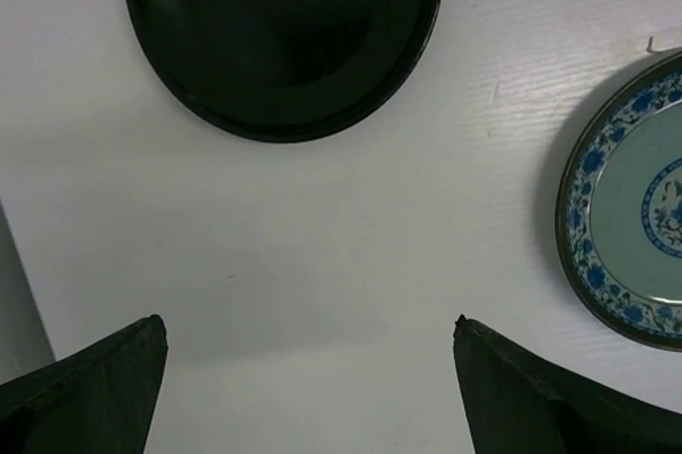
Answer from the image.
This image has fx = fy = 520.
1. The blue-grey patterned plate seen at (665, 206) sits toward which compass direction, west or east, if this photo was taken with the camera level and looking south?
west
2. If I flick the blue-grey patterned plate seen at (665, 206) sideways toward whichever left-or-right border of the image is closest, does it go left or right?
right
